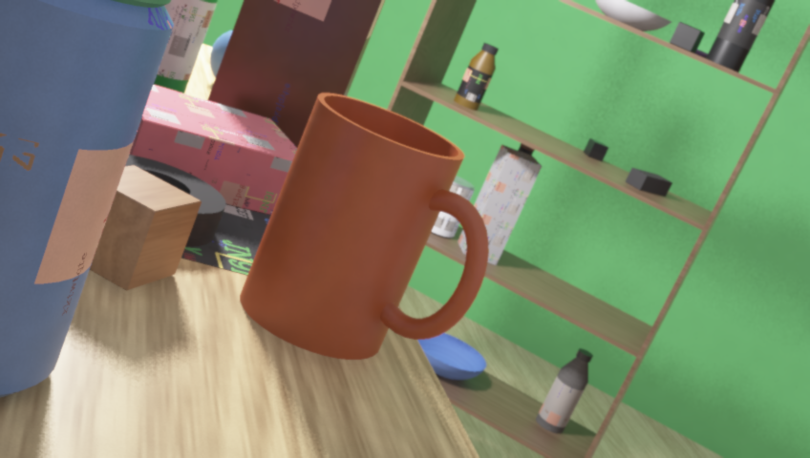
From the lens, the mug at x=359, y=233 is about 44.4 cm away.
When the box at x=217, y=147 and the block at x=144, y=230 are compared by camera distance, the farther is the box.
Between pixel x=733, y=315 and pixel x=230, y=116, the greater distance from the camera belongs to pixel x=733, y=315.
